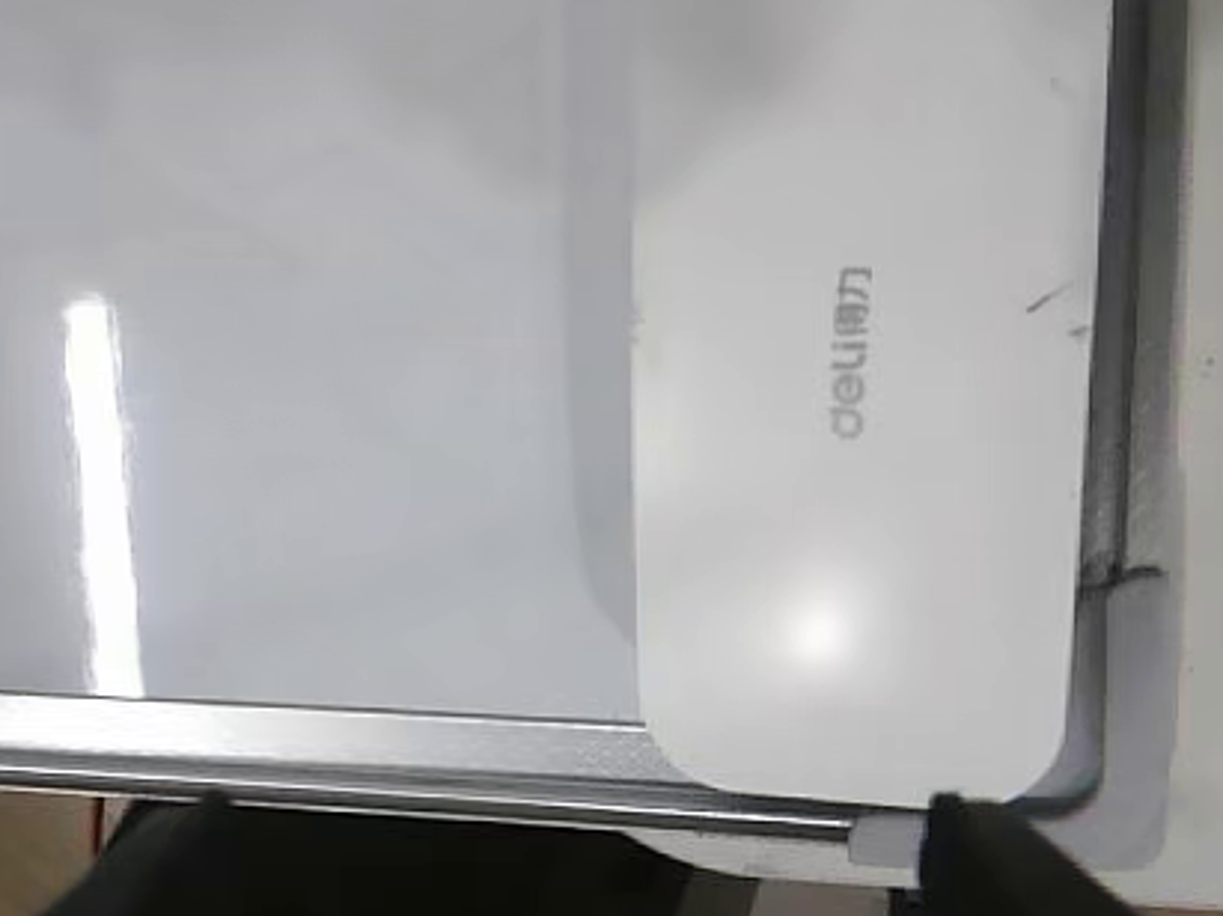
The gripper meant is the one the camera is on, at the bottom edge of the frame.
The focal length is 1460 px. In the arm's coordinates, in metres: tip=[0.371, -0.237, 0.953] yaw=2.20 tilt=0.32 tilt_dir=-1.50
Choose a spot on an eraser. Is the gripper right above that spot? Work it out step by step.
Eraser: at (873, 471)
Where the gripper would land: (731, 610)
Gap right in the picture ~ 0.018 m
Gap up in the picture ~ 0.021 m
Picture right, in the arm's axes = (cos(yaw), sin(yaw)) = (cos(2.20), sin(2.20)) = (-0.589, 0.808)
Picture up, in the arm's axes = (-sin(yaw), cos(yaw)) = (-0.808, -0.589)
Move = gap right * picture right + gap up * picture up = 0.018 * (-0.589, 0.808) + 0.021 * (-0.808, -0.589) = (-0.028, 0.002) m
Target = tip + move = (0.371, -0.237) + (-0.028, 0.002) = (0.343, -0.235) m
Distance to move = sqrt((-0.028)**2 + 0.002**2) = 0.028 m
Lined up (within 0.02 m)? 0.028 >= 0.02, so no
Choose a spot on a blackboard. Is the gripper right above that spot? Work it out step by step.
Blackboard: at (218, 322)
Where the gripper would land: (731, 610)
Gap right in the picture ~ -0.097 m
Gap up in the picture ~ 0.036 m
Picture right, in the arm's axes = (cos(yaw), sin(yaw)) = (cos(2.20), sin(2.20)) = (-0.589, 0.808)
Picture up, in the arm's axes = (-sin(yaw), cos(yaw)) = (-0.808, -0.589)
Move = gap right * picture right + gap up * picture up = -0.097 * (-0.589, 0.808) + 0.036 * (-0.808, -0.589) = (0.028, -0.100) m
Target = tip + move = (0.371, -0.237) + (0.028, -0.100) = (0.399, -0.337) m
Distance to move = sqrt(0.028**2 + (-0.100)**2) = 0.104 m
Lined up (within 0.02 m)? 0.104 >= 0.02, so no
